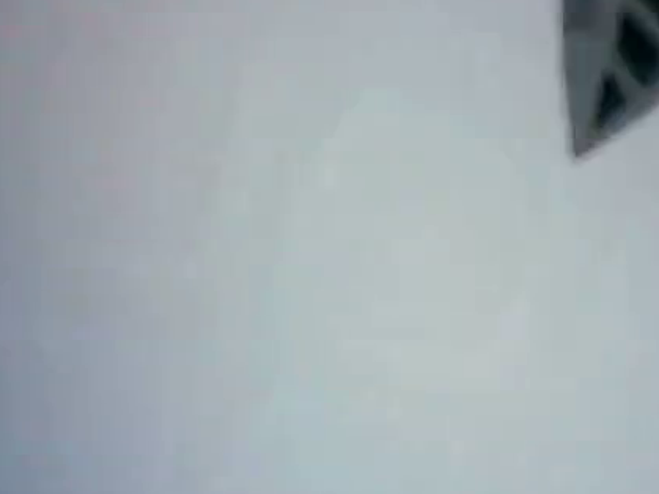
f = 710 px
* **camera depth of the point at (175, 285):** 332 mm
* **the point at (63, 222) z-depth:** 320 mm
* **measured distance the point at (63, 222) to the point at (527, 383):** 218 mm
* **depth reading for the point at (120, 191):** 325 mm
* **the point at (244, 236) distance from lens:** 341 mm
* **Euclidean the point at (252, 227)–the point at (44, 450):** 138 mm
* **the point at (527, 383) camera distance:** 311 mm
* **depth reading for the point at (44, 450):** 311 mm
